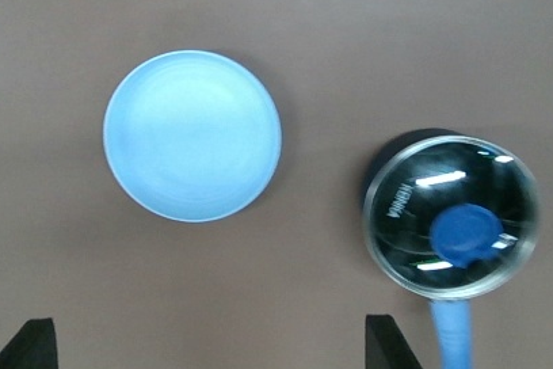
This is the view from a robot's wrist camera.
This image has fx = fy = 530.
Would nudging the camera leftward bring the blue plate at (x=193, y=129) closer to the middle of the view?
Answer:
yes
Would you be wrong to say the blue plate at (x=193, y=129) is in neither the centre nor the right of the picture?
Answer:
no
